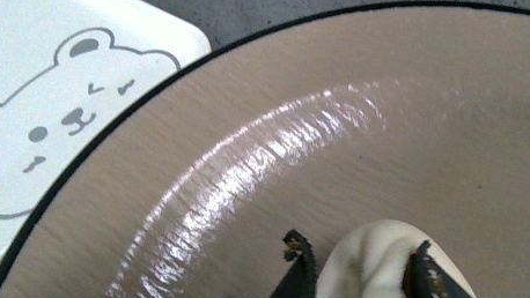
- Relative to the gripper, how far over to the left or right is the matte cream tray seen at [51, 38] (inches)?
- Left 6.7 inches
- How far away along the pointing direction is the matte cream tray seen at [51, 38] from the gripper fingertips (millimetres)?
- About 205 millimetres
